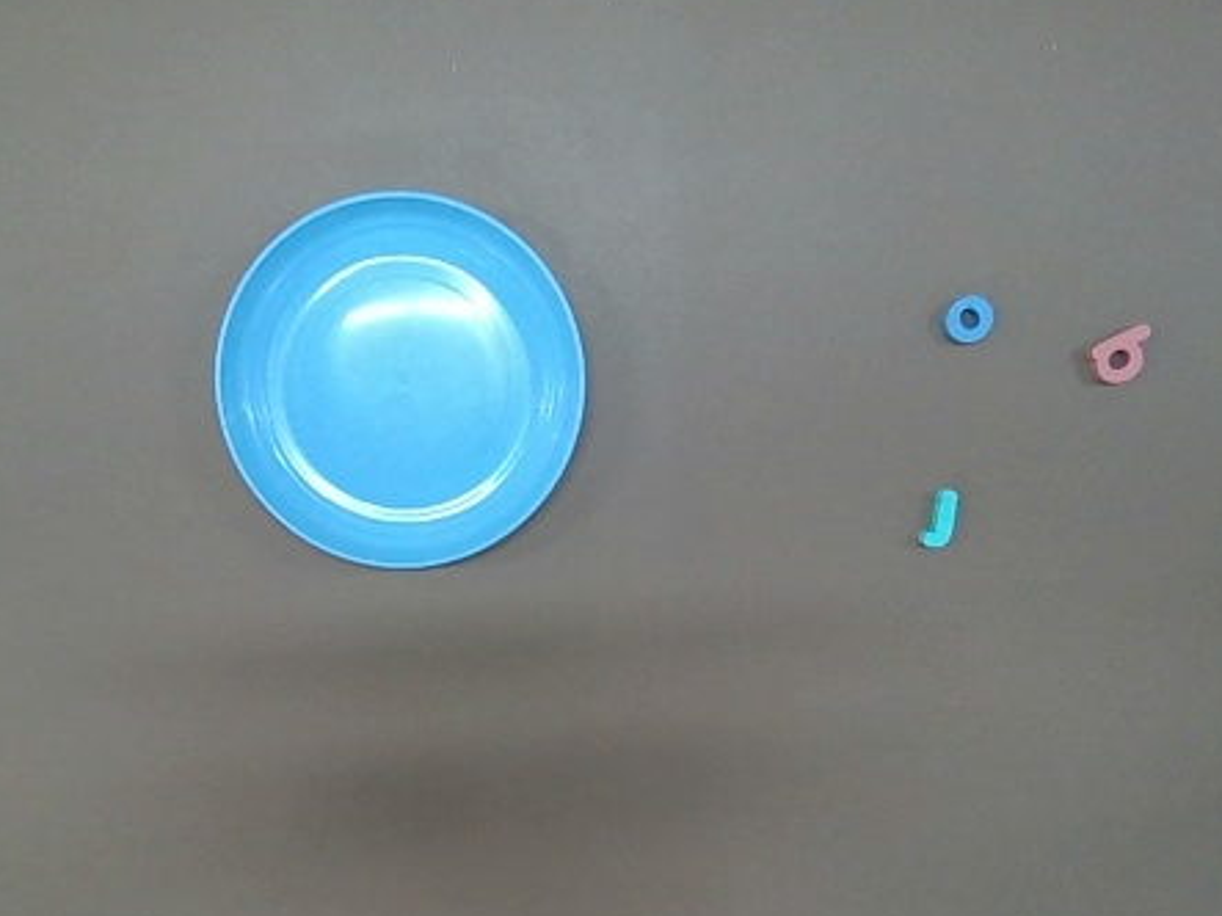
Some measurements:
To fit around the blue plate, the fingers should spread 19.6 cm.
